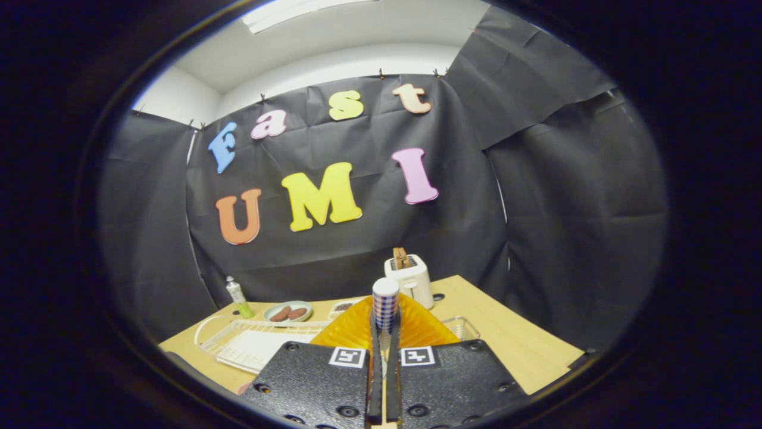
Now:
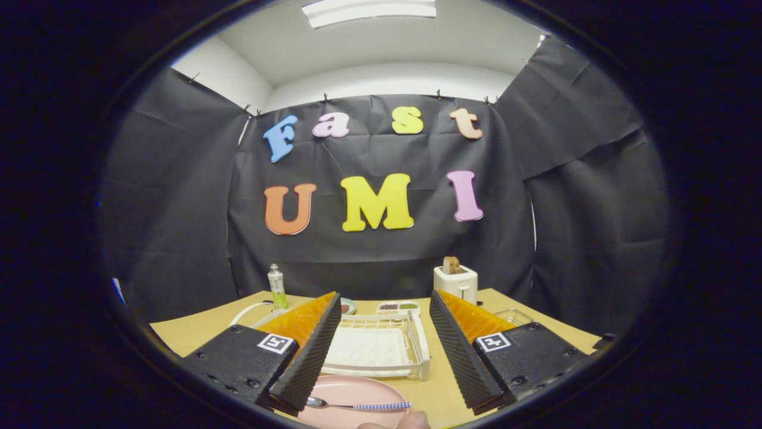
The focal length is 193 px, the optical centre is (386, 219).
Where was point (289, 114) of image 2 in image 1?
[229, 121]
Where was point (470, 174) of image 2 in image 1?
[419, 151]
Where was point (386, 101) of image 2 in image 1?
[322, 90]
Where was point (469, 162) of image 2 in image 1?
[418, 138]
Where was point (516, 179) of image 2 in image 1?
[474, 150]
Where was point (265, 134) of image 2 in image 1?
[210, 146]
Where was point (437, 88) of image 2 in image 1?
[379, 67]
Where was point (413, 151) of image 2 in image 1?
[354, 136]
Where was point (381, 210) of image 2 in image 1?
[326, 204]
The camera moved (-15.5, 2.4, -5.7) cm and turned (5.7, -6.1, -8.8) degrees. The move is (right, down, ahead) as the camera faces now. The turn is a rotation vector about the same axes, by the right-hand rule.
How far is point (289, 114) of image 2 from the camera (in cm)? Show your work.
Same point in image 1: (229, 121)
Lens distortion: too large to triangulate
Depth ≈ 101.0 cm
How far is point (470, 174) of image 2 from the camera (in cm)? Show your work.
Same point in image 1: (419, 151)
Lens distortion: too large to triangulate
Depth ≈ 97.4 cm
